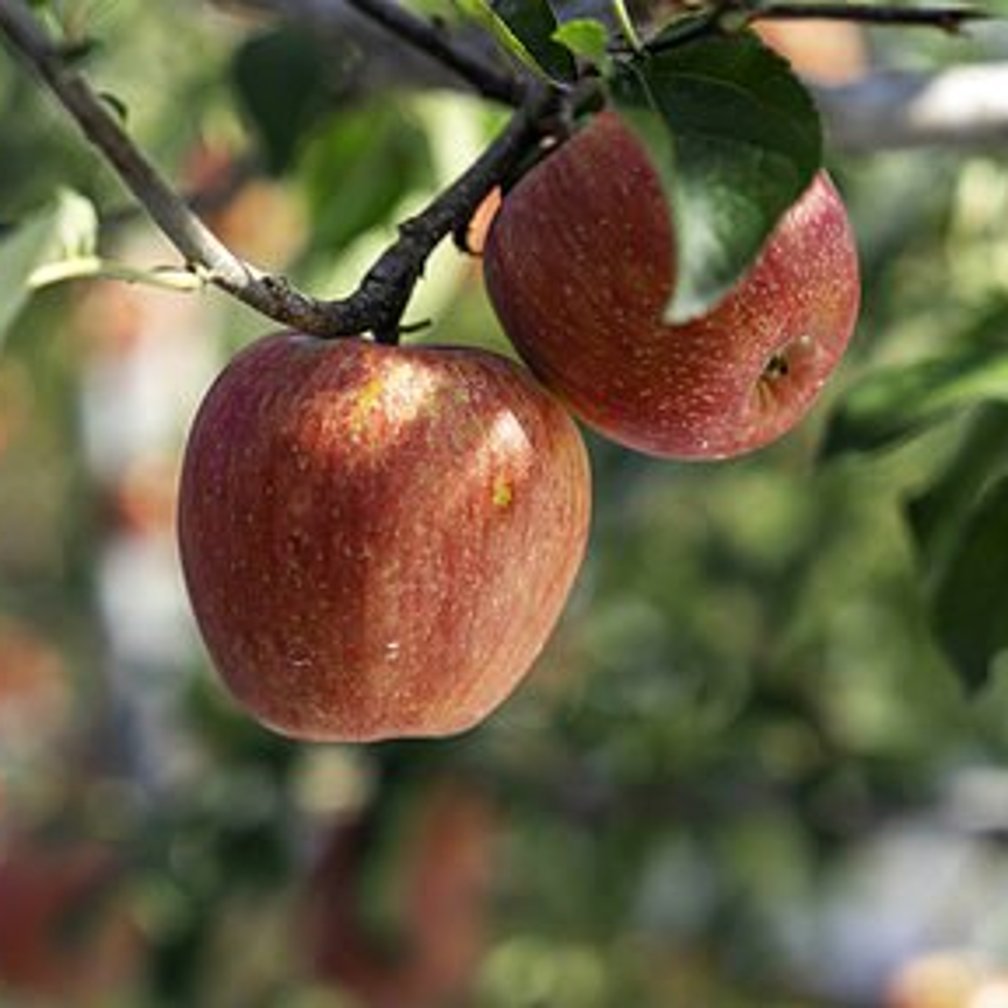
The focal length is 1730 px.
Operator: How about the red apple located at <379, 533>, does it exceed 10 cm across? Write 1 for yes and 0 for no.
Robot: 0
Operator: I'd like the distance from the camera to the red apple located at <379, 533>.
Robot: about 0.313 m
